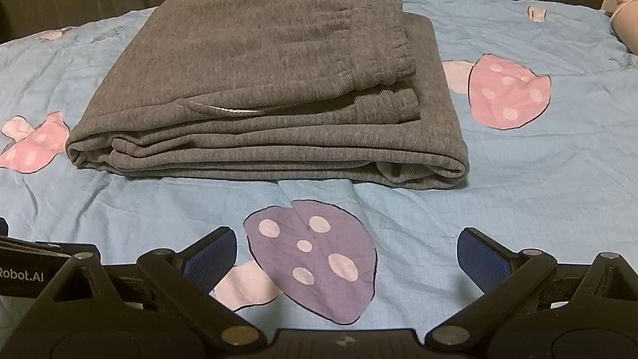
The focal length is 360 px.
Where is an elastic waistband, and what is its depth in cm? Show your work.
Location: (380, 38)
Edges: (350, 47), (407, 38)
Apparent size = sqrt((407 - 350)^2 + (47 - 38)^2) = 58 px
Real size ≈ 4.5 cm
Depth = focal length * real size / apparent size = 360 * 4.5 / 58 = 27.9 cm
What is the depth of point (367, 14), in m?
0.319
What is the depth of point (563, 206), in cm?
23.2
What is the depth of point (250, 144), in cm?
24.7
